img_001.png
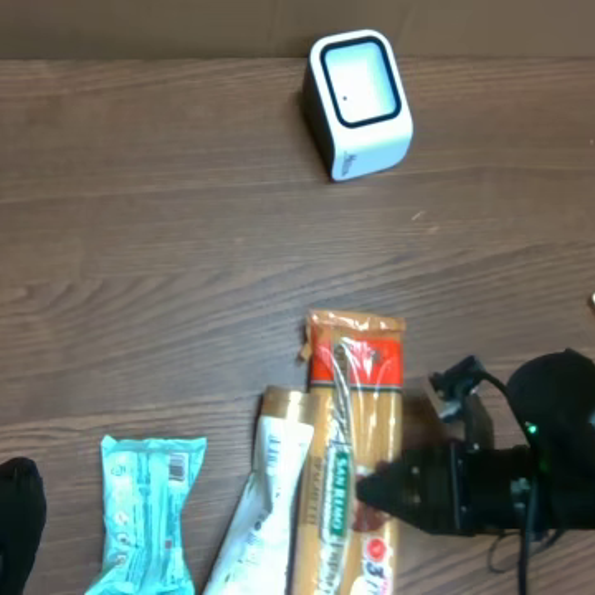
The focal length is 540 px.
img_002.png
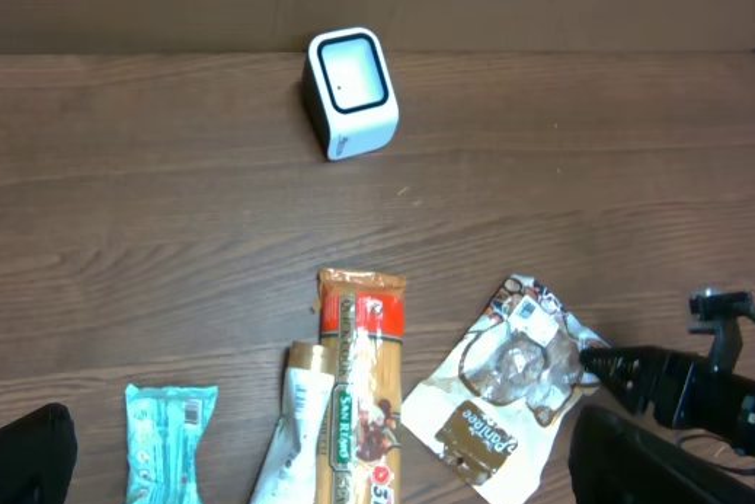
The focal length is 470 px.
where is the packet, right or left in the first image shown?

left

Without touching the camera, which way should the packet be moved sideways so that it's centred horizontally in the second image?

right

